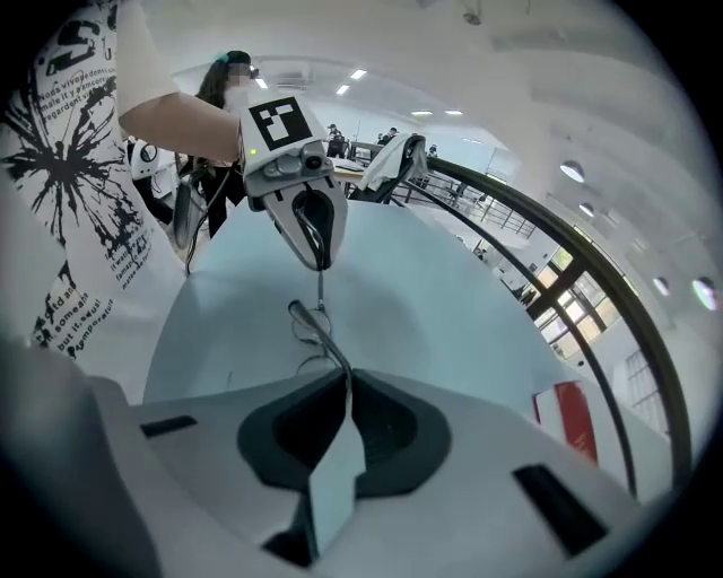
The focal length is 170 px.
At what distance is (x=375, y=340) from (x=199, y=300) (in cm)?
29.3

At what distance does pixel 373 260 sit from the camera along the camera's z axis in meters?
0.39

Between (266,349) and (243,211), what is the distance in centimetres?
46.3

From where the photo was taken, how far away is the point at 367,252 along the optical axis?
40.7cm

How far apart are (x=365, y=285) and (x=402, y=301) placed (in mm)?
77

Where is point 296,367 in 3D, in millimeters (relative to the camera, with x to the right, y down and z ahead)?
(-73, 100, 194)

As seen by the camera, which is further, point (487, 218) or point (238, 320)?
point (487, 218)

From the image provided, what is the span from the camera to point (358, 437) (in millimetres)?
150

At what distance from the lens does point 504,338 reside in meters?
0.29

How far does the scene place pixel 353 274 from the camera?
0.34 metres

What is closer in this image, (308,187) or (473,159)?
(308,187)

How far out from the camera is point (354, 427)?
0.16m

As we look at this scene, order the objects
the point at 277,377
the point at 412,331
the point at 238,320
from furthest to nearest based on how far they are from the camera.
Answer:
the point at 412,331 > the point at 238,320 > the point at 277,377

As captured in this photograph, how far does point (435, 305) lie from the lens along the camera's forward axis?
319 mm

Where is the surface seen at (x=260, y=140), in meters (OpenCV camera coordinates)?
(-0.092, -0.144, 0.122)

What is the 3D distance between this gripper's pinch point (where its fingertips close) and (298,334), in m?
0.14

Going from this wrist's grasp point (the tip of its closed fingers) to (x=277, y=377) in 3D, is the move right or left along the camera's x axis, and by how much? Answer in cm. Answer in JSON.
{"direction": "left", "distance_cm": 8.6}

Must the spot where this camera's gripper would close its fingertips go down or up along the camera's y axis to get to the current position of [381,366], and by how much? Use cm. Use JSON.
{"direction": "down", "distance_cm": 5.4}

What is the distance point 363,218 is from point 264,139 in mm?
451

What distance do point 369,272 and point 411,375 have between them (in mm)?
212

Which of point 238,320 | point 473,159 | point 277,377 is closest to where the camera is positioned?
point 277,377

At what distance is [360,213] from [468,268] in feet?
1.31

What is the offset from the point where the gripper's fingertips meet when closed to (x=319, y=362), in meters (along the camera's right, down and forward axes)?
(-0.039, 0.044, 0.098)

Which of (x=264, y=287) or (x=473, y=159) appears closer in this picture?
(x=264, y=287)

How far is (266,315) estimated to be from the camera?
23.6 centimetres

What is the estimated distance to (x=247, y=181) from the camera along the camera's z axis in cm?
14.7

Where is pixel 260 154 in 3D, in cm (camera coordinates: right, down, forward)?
(-9.0, -12.8, 12.5)
